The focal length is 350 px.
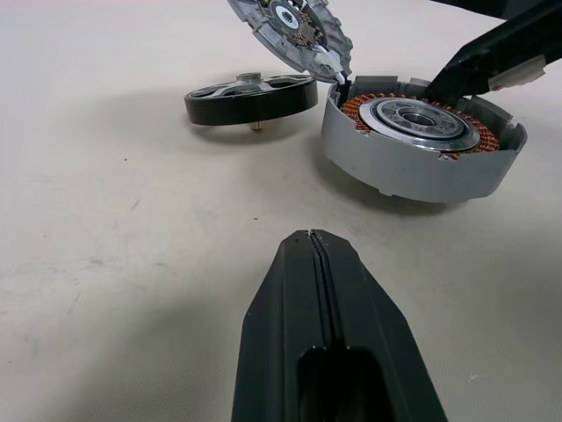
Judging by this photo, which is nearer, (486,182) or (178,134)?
(486,182)

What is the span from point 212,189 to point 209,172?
0.01 m

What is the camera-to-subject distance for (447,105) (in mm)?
181

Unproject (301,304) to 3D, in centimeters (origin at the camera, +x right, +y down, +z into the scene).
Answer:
(0.3, 1.7, 6.4)

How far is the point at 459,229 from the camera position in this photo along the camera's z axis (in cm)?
13.7

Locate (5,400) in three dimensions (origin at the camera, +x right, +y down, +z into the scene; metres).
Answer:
(-0.067, 0.045, 0.082)

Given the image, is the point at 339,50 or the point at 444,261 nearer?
the point at 444,261

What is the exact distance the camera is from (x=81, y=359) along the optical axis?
9.1cm

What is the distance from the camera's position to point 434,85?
0.18 m

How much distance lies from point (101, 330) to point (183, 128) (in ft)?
0.38

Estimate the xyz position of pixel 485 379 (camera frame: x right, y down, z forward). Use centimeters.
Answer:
(5.6, 4.6, 9.5)

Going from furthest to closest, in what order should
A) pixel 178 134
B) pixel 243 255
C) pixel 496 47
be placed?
pixel 178 134
pixel 496 47
pixel 243 255

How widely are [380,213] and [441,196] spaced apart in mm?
26

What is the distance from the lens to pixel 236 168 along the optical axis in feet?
0.53

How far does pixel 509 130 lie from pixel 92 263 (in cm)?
18.4

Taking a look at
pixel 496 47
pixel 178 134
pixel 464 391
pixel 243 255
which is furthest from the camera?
pixel 178 134

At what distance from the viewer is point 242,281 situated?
112mm

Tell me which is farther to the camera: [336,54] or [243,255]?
[336,54]

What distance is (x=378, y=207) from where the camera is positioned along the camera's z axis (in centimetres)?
14.6

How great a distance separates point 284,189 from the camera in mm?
151

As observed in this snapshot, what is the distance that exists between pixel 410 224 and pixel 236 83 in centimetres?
13.0

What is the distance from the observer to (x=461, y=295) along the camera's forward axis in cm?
11.4

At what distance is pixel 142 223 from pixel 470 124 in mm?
156
